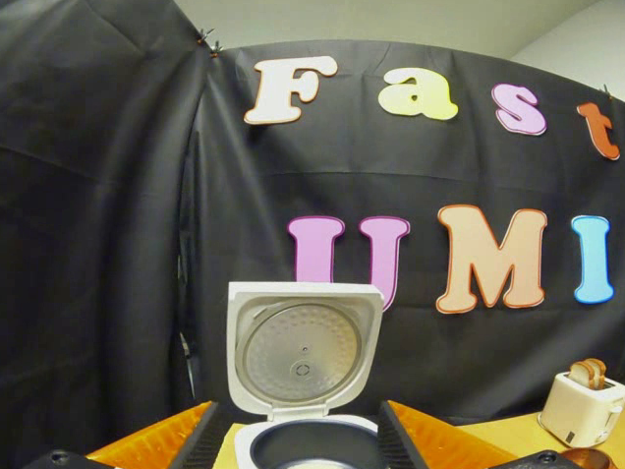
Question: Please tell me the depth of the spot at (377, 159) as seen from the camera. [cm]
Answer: 81.6 cm.

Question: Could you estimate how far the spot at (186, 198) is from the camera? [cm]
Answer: 79.4 cm.

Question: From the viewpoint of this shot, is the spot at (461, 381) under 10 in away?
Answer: No.

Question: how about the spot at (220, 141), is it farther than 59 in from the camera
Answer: No.

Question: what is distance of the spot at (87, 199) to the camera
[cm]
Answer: 46.7 cm.

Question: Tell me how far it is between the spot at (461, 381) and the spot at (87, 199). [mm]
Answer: 1000 mm.

